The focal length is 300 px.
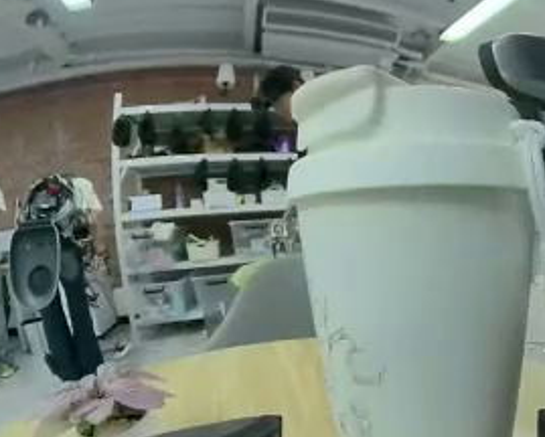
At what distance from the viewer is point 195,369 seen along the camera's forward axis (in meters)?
0.376

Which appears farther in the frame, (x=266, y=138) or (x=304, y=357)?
(x=266, y=138)

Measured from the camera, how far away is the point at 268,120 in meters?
2.825

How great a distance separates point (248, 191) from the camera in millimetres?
2806

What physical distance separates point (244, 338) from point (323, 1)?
9.607 feet

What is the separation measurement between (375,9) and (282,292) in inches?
106.78

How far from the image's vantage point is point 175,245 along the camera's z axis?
2.733m

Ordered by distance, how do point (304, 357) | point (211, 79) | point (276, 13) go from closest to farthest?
point (304, 357) → point (276, 13) → point (211, 79)

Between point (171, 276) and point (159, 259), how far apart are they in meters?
0.232

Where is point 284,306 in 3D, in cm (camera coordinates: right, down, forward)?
(2.1, 20.8, 74.0)

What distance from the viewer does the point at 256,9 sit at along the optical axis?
8.649 feet

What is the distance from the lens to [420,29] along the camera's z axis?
8.980 feet

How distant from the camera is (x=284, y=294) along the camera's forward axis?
750 millimetres

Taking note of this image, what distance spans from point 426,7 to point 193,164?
8.401 feet

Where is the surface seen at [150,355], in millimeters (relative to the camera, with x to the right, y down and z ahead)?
(-981, 979, 2364)

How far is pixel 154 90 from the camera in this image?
335.7 cm

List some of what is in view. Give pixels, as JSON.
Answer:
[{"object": "white bottle", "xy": [416, 348]}]

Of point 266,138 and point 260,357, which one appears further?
point 266,138
